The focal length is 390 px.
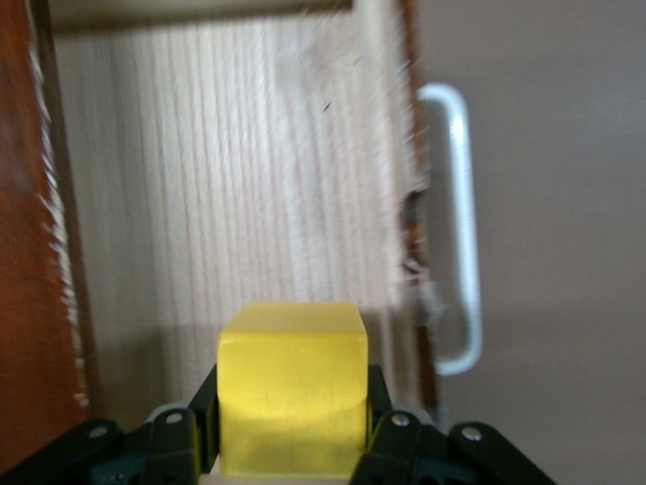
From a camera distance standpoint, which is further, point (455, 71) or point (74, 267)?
point (455, 71)

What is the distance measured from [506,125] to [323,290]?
0.780 ft

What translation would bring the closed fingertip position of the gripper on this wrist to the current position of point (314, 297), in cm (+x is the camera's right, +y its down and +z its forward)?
(0.3, -2.4, 9.5)

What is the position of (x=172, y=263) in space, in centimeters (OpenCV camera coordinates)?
(-10.2, 1.3, 25.8)

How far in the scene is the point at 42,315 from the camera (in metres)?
0.17

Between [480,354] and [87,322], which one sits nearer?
[87,322]

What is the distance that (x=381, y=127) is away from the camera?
0.21m

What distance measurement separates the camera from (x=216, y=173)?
255 mm

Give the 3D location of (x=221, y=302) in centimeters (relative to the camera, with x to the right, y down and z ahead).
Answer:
(-6.9, 3.9, 25.9)

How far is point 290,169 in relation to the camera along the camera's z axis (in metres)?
0.26

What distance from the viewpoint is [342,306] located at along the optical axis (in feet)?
0.59

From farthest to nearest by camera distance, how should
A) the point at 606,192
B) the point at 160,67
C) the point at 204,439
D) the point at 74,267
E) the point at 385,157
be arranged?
the point at 606,192 → the point at 160,67 → the point at 385,157 → the point at 74,267 → the point at 204,439

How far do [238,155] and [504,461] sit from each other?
21.9cm

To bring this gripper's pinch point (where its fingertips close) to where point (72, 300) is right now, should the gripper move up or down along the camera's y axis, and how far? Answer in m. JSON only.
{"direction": "up", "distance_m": 0.035}

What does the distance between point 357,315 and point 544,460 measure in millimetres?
327

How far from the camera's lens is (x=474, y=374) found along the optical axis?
0.36m

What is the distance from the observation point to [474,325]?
22.8 cm

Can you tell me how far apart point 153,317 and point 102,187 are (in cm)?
9.2

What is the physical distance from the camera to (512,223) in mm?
358

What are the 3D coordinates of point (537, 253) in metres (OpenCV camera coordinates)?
(0.195, 0.008, 0.358)

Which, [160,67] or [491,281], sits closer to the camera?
[160,67]

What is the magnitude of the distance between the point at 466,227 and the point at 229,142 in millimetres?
158

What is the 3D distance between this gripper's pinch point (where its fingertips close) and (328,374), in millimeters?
32

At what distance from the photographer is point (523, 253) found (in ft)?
1.18

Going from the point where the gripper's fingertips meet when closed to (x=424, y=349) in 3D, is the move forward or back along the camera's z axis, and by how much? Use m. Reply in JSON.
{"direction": "forward", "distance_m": 0.028}

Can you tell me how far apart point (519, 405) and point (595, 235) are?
6.77 inches

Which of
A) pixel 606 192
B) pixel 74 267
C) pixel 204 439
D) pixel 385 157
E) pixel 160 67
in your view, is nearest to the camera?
pixel 204 439
